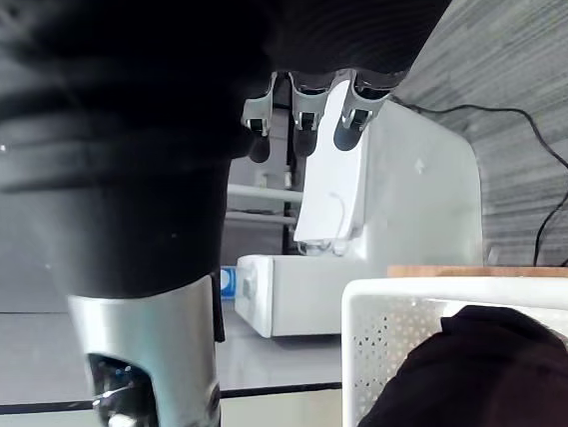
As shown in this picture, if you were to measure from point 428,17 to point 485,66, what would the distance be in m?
1.055

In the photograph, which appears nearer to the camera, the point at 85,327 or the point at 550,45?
the point at 85,327

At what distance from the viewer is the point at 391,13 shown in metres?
0.069

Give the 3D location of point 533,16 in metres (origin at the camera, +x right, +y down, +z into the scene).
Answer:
(0.622, -0.491, 0.792)

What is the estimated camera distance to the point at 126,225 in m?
0.055

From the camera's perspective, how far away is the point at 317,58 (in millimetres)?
78

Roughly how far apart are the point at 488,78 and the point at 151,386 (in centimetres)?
110.4

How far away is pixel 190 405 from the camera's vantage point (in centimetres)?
6.8

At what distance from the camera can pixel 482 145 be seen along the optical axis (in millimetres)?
906

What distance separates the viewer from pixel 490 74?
0.886m

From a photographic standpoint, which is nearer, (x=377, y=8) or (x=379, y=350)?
(x=377, y=8)

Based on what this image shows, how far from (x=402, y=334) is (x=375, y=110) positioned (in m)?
0.359

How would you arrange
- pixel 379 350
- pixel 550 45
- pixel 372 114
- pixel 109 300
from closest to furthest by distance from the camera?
pixel 109 300 < pixel 372 114 < pixel 379 350 < pixel 550 45

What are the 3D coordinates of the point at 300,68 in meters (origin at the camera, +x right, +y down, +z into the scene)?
(0.004, -0.038, 0.082)

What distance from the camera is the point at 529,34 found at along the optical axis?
2.622ft

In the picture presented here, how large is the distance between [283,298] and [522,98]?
79.8 cm

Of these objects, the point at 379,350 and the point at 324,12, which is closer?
the point at 324,12

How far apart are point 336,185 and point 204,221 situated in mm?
820

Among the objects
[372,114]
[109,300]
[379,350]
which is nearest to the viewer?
[109,300]

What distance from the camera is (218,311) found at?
77 millimetres

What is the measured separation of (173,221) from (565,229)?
0.941 m

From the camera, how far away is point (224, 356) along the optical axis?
2.433ft

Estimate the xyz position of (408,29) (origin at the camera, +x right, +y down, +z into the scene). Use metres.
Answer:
(0.029, -0.043, 0.074)
